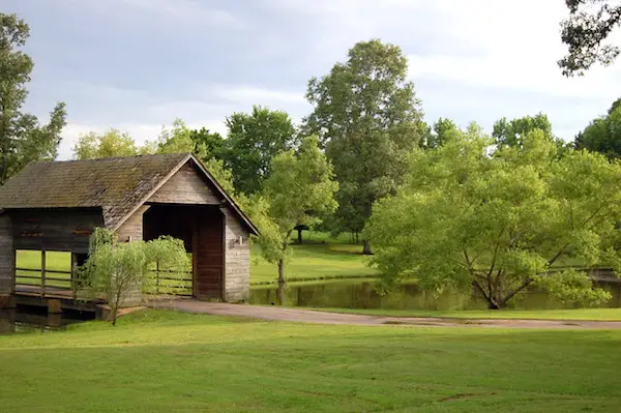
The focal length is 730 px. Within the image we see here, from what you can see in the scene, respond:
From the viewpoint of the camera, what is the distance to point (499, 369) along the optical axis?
14852 mm

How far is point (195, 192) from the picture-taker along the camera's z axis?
33406 mm

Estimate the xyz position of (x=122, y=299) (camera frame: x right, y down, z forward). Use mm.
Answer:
(-7550, 3744, 29422)

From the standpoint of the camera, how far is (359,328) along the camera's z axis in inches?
917

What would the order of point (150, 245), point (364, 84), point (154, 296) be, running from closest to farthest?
point (150, 245)
point (154, 296)
point (364, 84)

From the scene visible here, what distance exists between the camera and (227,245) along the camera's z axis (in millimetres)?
34625

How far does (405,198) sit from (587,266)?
37.5ft

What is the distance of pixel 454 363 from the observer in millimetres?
15469

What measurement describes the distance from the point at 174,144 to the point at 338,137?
22791mm

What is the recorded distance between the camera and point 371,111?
238 ft

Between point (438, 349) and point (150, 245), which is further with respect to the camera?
point (150, 245)

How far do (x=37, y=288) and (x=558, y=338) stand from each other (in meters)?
28.8

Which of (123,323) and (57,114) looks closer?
(123,323)

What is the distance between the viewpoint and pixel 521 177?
112 ft

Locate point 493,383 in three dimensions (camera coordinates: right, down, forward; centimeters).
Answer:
(335, 325, 1345)

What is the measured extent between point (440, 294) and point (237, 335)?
2655 cm

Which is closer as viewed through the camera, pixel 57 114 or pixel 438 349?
pixel 438 349

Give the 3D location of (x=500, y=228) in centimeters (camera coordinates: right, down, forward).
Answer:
(876, 100, 3375)

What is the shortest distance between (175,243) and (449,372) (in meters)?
16.1

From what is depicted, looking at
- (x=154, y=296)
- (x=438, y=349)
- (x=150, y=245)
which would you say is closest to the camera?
(x=438, y=349)

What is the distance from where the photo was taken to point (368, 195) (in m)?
71.9

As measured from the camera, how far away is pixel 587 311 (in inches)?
1190

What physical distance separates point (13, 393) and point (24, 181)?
27060 millimetres
